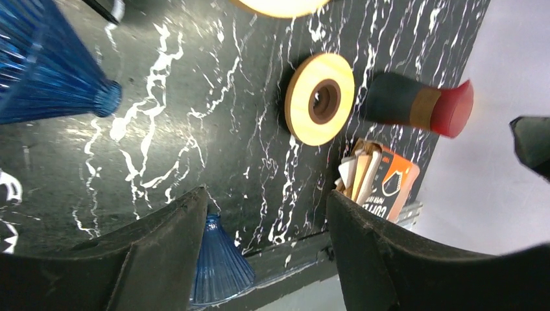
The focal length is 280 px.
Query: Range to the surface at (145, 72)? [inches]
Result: 9.7 inches
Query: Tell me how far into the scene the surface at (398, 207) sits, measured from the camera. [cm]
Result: 57.0 centimetres
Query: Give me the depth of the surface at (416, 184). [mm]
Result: 754 millimetres
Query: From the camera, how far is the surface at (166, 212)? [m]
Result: 0.104 metres
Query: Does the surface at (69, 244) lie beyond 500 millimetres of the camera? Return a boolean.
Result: False
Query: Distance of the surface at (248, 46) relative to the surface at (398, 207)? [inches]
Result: 17.7 inches
